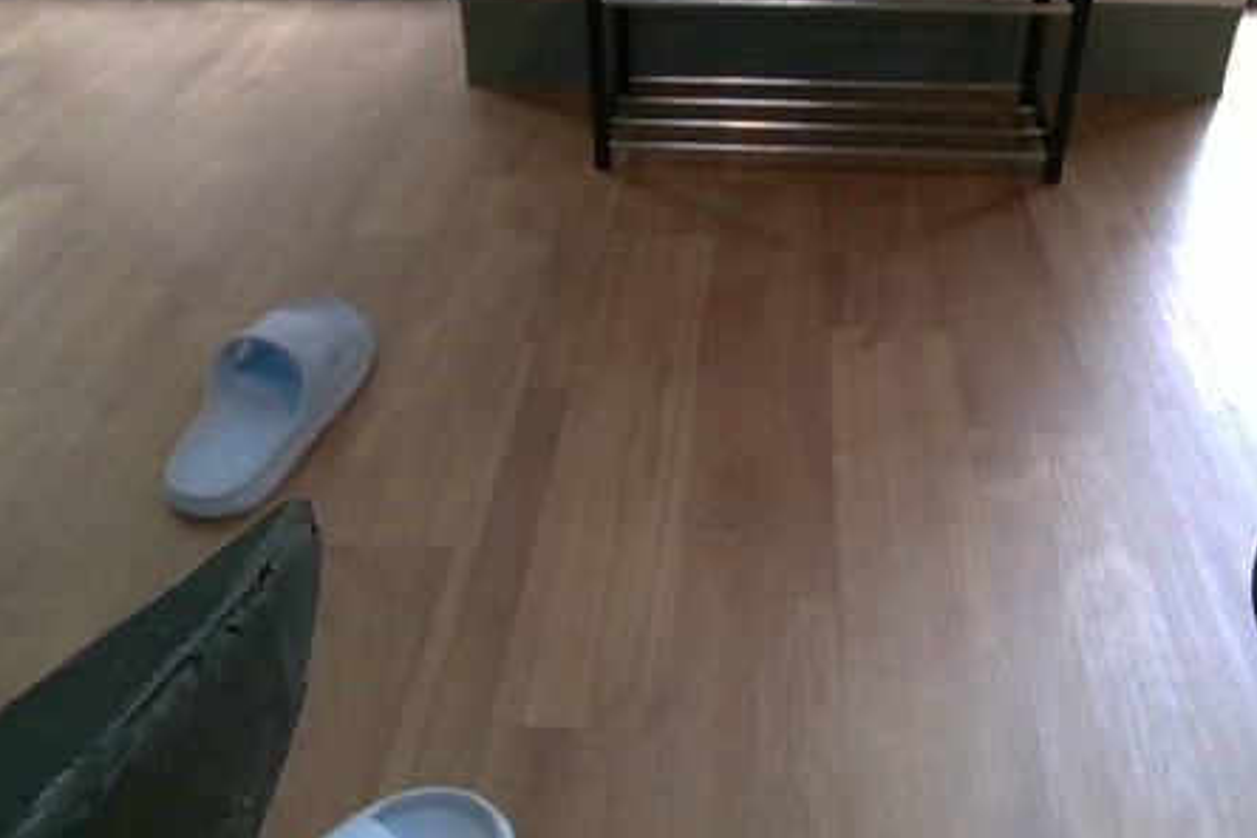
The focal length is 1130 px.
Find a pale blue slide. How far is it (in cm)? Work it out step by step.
Pixel: (284, 375)
Endpoints: (174, 508), (344, 303)
Apparent size = √((344 - 174)² + (508 - 303)²) = 266 px
Physical size ≈ 20.4 cm
Distance = focal length · physical size / apparent size = 1130 · 20.4 / 266 = 86.7 cm
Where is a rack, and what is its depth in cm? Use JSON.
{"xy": [748, 117], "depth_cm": 134.1}
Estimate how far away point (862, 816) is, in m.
0.61
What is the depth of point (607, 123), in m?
1.25
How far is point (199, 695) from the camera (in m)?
0.08
